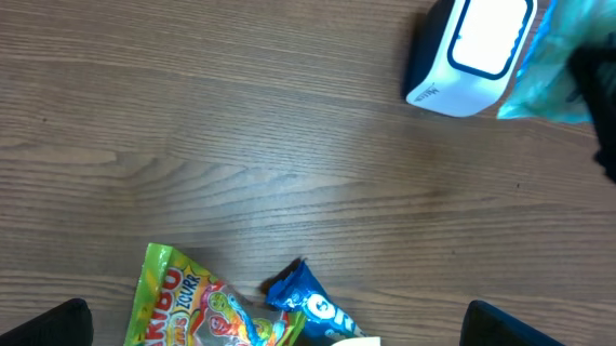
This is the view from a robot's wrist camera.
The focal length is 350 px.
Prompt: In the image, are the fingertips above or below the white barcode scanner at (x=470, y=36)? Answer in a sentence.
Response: In the image, the fingertips are below the white barcode scanner at (x=470, y=36).

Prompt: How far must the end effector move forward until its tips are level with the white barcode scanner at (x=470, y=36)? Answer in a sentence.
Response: For the fingertips to be even with the white barcode scanner at (x=470, y=36), the arm must advance 31.5 cm.

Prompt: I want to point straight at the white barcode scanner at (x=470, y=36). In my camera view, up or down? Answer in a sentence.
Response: In the wrist camera image, pointing straight at the white barcode scanner at (x=470, y=36) requires the gripper to move up.

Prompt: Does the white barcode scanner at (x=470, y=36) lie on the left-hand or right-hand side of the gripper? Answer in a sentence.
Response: With respect to the fingers, the white barcode scanner at (x=470, y=36) is located on the right.

